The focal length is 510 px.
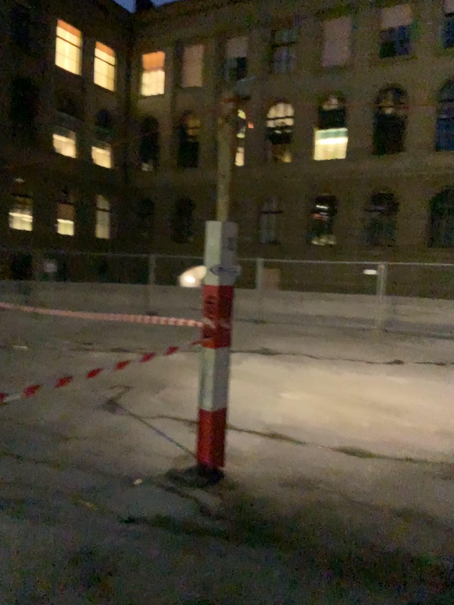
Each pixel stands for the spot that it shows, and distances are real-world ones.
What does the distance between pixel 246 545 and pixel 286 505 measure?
2.24ft

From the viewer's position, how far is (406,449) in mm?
4582

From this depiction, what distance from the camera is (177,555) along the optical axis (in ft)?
9.39

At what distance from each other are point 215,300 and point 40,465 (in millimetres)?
1943

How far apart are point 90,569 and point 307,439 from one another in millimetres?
2585

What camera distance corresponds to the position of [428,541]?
3152mm

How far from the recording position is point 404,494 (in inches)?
150

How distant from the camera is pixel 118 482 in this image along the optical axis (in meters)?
3.77

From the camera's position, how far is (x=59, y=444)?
4.56m

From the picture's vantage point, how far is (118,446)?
454 cm

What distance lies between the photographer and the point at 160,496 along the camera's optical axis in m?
3.55

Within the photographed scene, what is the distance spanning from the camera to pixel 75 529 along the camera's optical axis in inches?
121

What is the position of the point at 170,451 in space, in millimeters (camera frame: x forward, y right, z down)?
(4508, -496, 1384)

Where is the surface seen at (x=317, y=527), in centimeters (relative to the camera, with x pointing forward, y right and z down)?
(323, 58, 147)

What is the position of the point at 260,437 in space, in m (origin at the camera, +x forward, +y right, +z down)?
(4.81, 0.32, 1.34)
